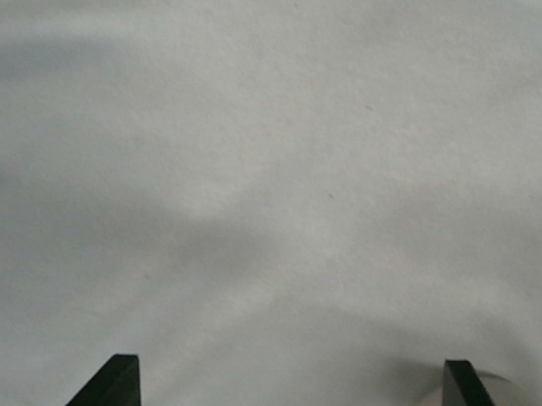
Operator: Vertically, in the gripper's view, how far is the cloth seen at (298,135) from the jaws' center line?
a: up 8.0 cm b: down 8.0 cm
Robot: a
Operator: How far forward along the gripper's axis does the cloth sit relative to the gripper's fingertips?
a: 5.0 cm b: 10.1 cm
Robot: b
